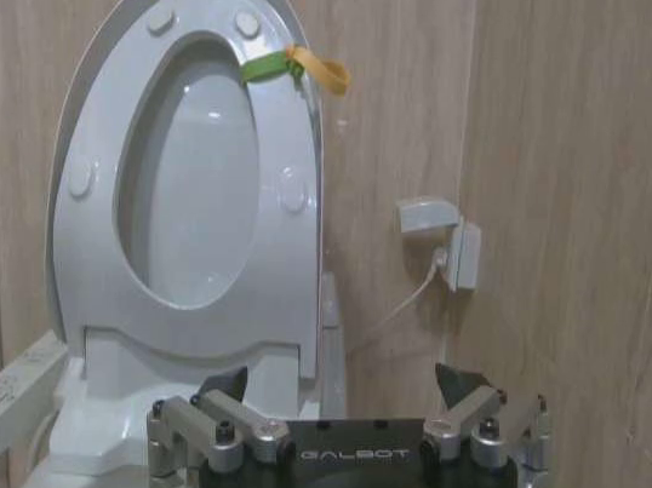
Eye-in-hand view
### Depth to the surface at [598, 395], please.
About 43.5 cm from the camera.

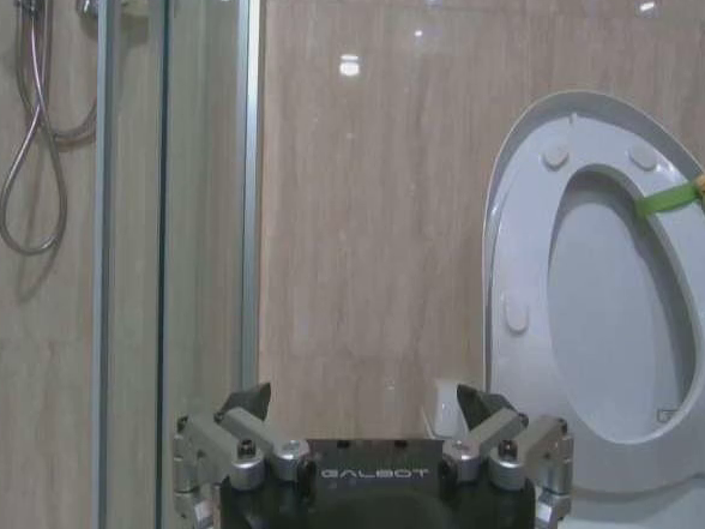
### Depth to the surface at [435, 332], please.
About 89.6 cm from the camera.

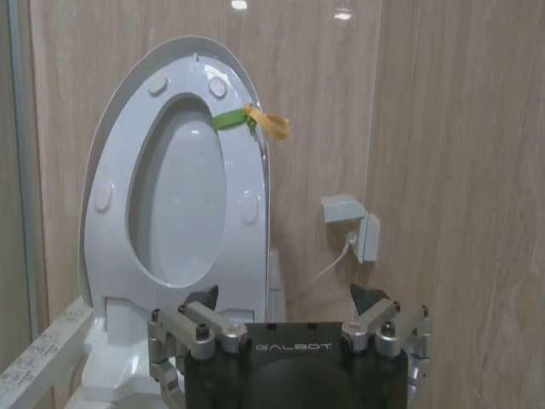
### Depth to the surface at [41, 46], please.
About 86.5 cm from the camera.

